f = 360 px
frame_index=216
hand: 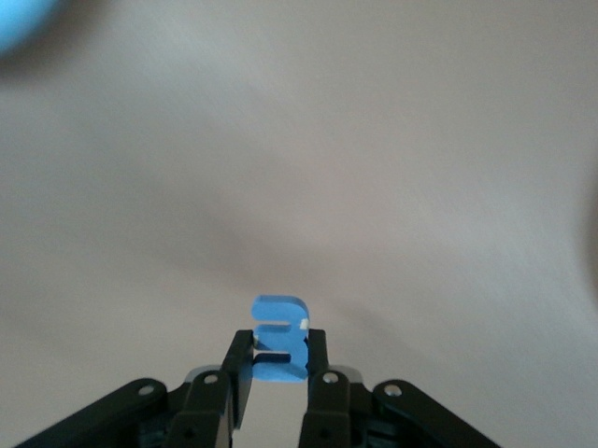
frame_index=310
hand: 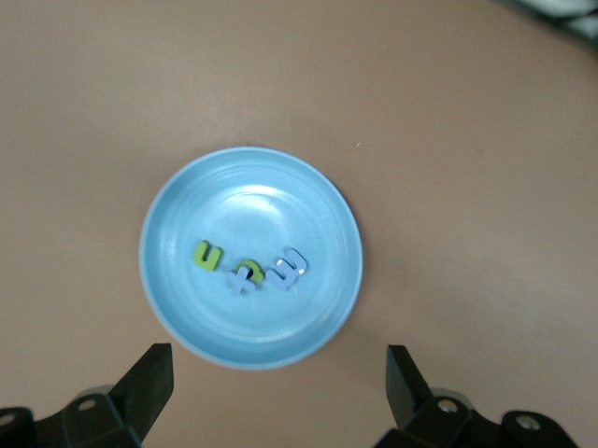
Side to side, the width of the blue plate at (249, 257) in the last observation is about 20 cm.
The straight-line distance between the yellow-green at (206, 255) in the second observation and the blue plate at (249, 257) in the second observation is 4 cm.
